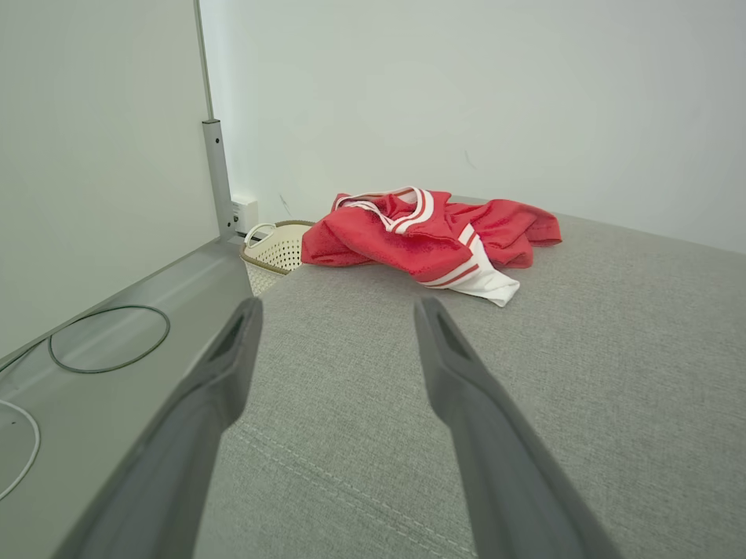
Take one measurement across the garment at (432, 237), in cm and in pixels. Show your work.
Real size ≈ 19.1 cm
Edges: (327, 214), (533, 259)
Size in the image = √((533 - 327)² + (259 - 214)²) = 211 px
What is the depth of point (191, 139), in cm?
85.7
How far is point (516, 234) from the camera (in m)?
0.35
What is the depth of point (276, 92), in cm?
85.7
